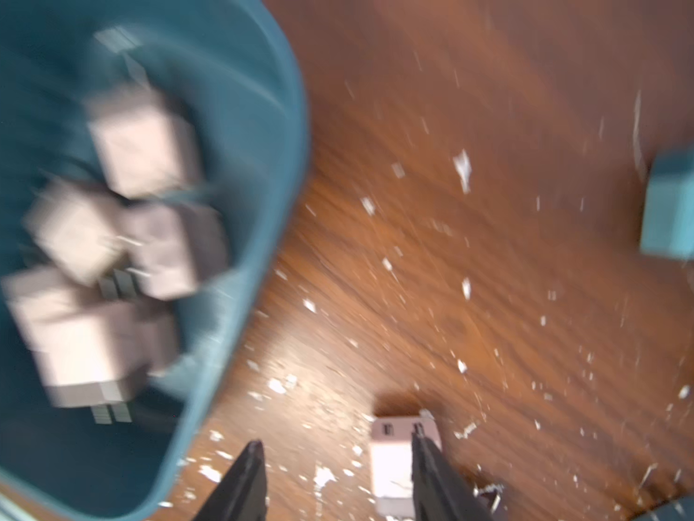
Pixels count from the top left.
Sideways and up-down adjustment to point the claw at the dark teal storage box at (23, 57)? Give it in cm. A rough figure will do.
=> 16 centimetres to the left and 11 centimetres up to line up with the dark teal storage box at (23, 57).
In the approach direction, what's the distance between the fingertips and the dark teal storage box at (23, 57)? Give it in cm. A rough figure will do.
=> Something like 13 centimetres.
